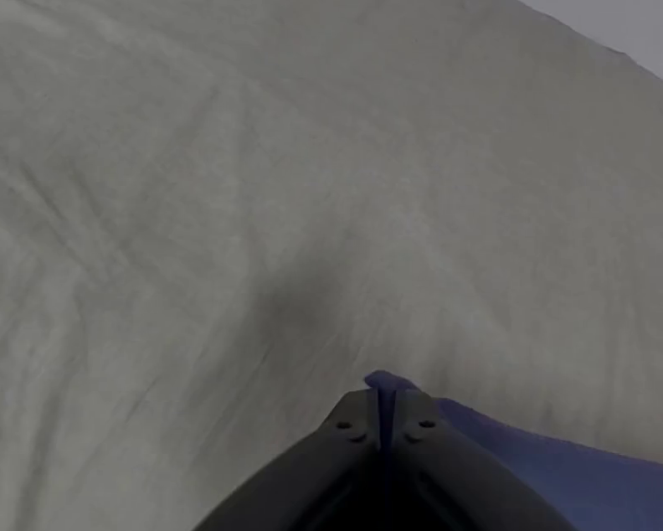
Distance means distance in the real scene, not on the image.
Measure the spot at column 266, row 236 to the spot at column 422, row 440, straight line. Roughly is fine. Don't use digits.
twenty-four centimetres
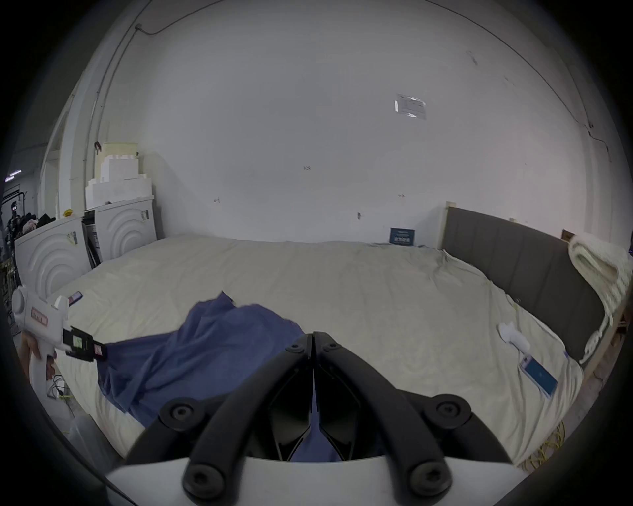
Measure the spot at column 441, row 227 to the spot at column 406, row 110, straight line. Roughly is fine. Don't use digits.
eighty-two centimetres
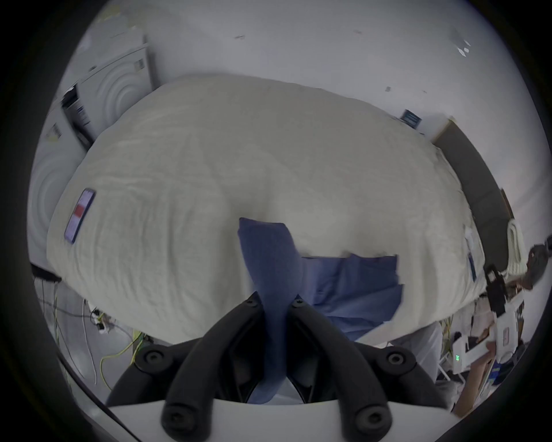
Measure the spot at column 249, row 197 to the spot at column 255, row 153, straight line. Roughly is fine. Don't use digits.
thirteen centimetres
